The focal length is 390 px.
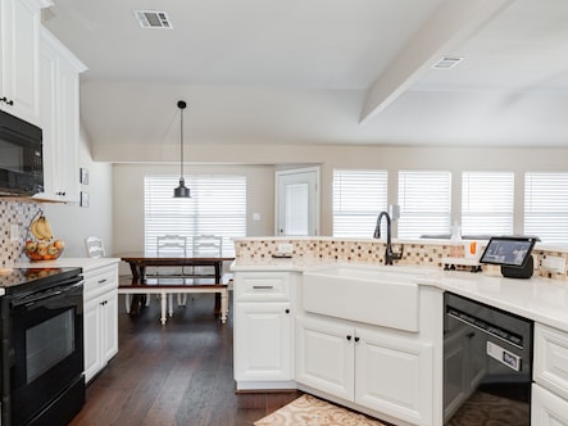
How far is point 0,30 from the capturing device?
1993 millimetres

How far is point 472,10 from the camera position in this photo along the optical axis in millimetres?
2440

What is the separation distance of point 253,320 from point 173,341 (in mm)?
1505

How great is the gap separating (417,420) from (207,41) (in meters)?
3.31

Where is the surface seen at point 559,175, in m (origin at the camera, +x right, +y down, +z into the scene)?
(4.27, -0.57, 6.18)

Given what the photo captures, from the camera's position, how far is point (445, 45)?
9.34 feet

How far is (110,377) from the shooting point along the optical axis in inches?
109

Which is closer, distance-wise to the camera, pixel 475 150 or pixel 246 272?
pixel 246 272

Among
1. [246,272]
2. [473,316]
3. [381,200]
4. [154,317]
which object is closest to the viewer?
[473,316]

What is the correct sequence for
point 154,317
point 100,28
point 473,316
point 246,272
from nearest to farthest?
point 473,316
point 246,272
point 100,28
point 154,317

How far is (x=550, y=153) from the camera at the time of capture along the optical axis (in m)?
6.18

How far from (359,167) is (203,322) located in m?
3.25

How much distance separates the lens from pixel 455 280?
1932 mm

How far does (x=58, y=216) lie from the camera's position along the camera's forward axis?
4021 millimetres

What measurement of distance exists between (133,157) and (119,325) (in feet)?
8.17

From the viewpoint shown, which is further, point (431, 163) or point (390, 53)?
point (431, 163)

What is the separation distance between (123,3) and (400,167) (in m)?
4.43

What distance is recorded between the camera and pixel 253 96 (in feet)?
16.5

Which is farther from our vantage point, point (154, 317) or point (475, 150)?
point (475, 150)

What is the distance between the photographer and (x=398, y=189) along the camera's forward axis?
6048 millimetres

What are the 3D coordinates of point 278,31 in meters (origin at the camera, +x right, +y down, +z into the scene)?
(-0.05, -1.50, 3.31)

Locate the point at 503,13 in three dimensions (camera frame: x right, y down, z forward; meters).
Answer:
(1.66, -1.51, 3.07)

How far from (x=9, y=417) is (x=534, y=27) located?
4347mm
